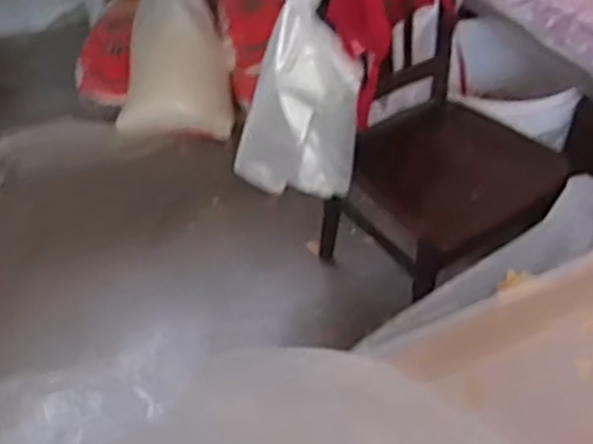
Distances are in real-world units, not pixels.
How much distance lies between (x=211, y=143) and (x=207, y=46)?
1.096 feet

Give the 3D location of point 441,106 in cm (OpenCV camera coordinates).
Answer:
(36.8, -29.4, 192.7)

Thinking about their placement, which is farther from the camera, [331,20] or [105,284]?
[105,284]

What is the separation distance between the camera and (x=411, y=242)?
1663 mm

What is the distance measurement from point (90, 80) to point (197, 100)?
0.427 meters

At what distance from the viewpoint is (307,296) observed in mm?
1988

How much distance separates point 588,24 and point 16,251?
5.202ft

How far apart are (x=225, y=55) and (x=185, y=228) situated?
2.035 feet

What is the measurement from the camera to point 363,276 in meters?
1.984

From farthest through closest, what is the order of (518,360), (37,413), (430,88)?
(430,88) > (518,360) > (37,413)

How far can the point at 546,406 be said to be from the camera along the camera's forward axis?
1.210m

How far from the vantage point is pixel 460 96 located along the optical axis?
1.898 m

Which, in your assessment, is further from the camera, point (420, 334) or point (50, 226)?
point (50, 226)

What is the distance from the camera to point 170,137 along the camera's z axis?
2.346 m

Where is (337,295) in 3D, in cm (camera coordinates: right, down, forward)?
(10.7, 19.1, 196.5)

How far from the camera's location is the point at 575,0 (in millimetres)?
1818

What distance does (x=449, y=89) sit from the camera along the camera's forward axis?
188.8 cm

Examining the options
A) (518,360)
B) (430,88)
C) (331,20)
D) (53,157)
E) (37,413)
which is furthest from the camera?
(53,157)

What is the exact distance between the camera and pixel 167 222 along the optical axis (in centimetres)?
218.0

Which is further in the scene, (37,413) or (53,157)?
(53,157)

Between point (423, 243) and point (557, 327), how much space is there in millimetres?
450

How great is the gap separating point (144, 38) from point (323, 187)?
1.081m

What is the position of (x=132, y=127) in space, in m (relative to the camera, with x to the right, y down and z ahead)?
(-0.525, -0.301, 2.385)
